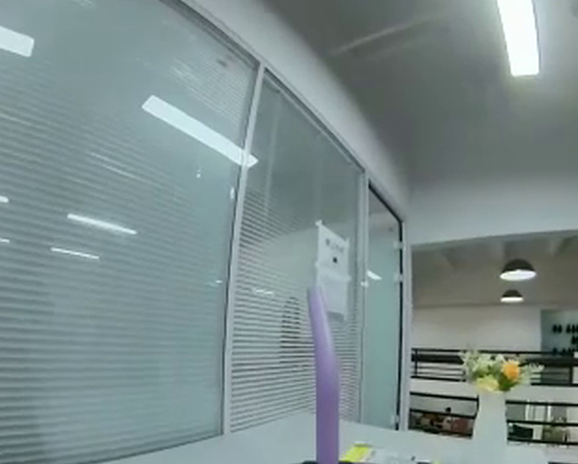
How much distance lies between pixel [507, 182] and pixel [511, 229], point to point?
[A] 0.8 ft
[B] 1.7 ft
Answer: [B]
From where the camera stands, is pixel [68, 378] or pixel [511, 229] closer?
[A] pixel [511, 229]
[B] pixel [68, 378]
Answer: [B]
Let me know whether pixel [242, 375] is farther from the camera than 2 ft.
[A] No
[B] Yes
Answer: [B]
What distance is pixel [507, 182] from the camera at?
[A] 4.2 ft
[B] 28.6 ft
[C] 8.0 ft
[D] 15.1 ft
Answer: [C]
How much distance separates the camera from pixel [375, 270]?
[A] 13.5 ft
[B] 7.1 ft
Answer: [B]
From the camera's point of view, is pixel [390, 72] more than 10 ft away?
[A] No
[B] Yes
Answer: [A]
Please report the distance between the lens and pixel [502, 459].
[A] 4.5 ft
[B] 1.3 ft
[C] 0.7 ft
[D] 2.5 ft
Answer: [B]
